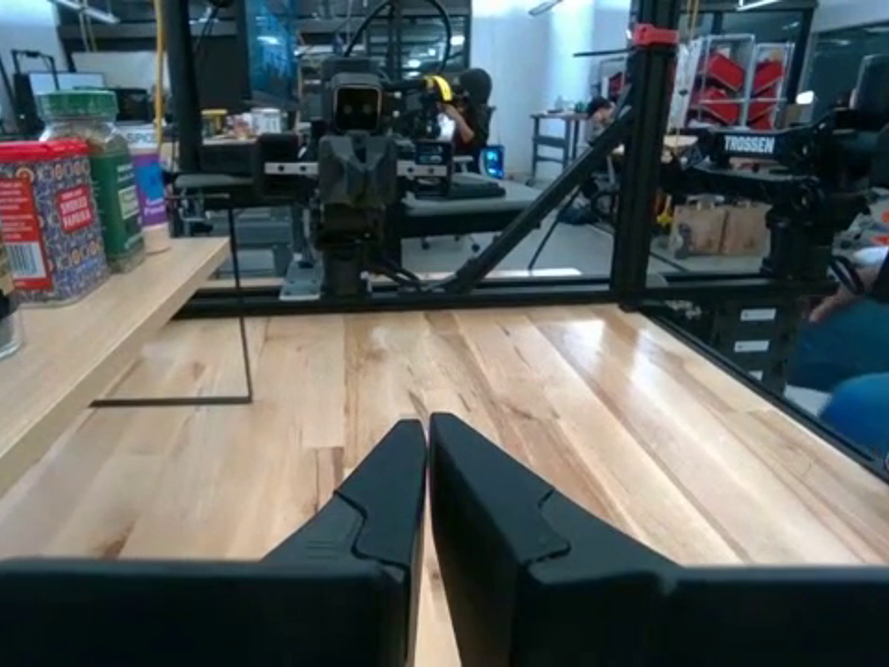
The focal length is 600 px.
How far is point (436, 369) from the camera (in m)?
0.613
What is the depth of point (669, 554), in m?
0.354
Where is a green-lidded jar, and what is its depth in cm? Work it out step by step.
Pixel: (78, 112)
Edges: (70, 91), (117, 270)
Span in pixels = √((117 − 70)² + (270 − 91)²) = 185 px
Actual span ≈ 11.1 cm
Distance = focal length × actual span / span in pixels = 600 × 11.1 / 185 = 36.0 cm
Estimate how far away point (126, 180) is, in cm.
40.0
